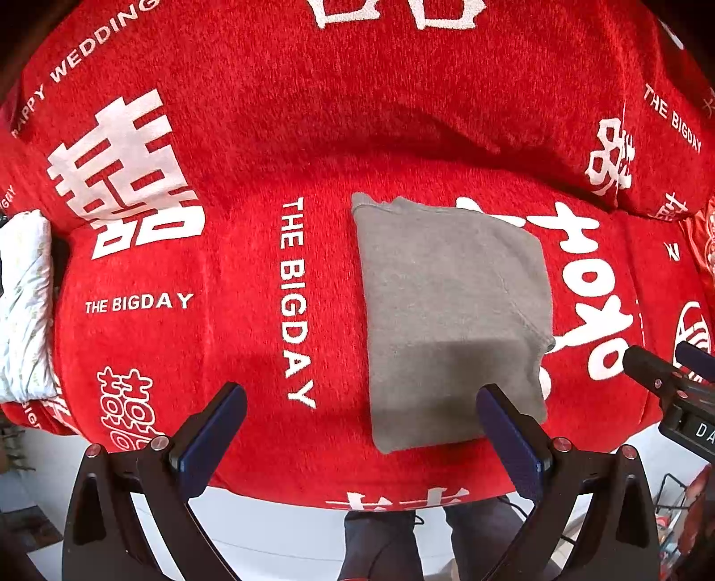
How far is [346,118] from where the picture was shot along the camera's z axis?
279mm

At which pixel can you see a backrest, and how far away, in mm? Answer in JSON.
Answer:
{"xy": [358, 90], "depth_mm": 243}

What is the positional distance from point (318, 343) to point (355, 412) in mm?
90

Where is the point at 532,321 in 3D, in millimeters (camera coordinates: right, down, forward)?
(190, 20, 259)

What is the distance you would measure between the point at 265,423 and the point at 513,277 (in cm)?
34.1

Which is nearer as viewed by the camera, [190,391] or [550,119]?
[550,119]

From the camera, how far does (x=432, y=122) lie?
27.8cm

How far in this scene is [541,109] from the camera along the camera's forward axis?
22.8cm

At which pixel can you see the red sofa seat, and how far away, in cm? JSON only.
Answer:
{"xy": [250, 340], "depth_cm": 32.6}

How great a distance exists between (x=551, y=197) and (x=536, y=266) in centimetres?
18.9

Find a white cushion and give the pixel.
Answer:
[25,304]

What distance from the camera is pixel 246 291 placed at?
0.347 meters

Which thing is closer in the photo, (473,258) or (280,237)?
(473,258)

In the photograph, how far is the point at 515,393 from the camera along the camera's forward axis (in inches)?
9.84

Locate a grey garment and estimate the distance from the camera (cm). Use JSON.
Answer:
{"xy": [452, 313], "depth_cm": 26.6}

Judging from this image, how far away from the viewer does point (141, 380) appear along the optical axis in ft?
1.037

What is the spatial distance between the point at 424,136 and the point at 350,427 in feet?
1.212

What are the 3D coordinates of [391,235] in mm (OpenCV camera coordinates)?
(36, -75, 295)

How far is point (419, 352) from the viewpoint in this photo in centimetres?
25.9

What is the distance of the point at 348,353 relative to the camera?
308mm
